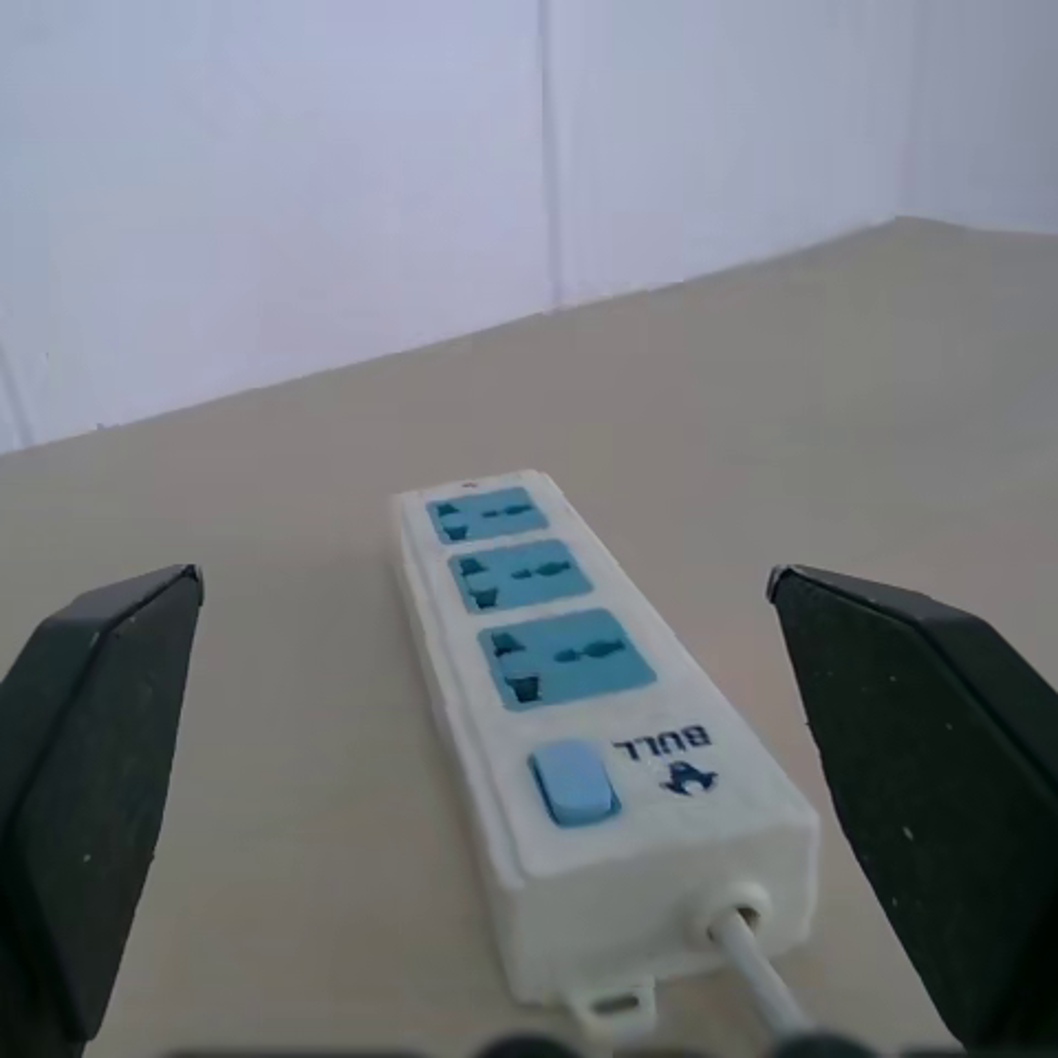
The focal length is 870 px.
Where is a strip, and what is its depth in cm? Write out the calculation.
Location: (578, 704)
Edge pixels: (463, 780), (732, 709)
Span in pixels = √((732 − 463)² + (780 − 709)²) = 278 px
True span ≈ 5.6 cm
Depth = focal length × true span ÷ span in pixels = 870 × 5.6 ÷ 278 = 17.5 cm
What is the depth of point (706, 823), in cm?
15.0
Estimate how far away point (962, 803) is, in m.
0.069
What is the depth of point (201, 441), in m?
0.526
